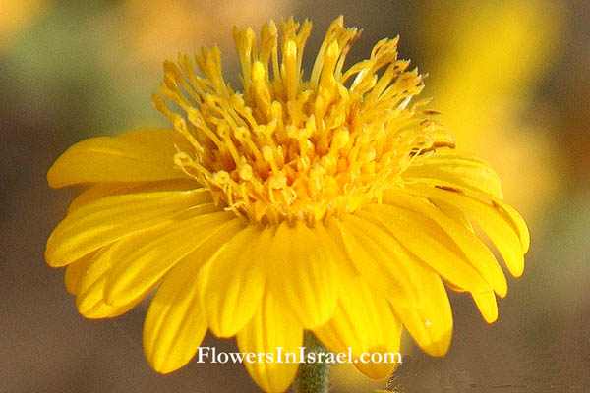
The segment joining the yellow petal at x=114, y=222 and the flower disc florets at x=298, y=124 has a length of 1 cm.
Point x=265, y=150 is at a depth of 5 cm.
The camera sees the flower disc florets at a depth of 5 cm.
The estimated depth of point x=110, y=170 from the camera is 6 cm.
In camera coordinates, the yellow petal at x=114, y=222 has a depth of 5 cm.
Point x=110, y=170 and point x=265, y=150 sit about 1 cm from each other.
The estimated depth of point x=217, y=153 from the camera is 6 cm.
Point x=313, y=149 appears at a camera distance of 5 cm.
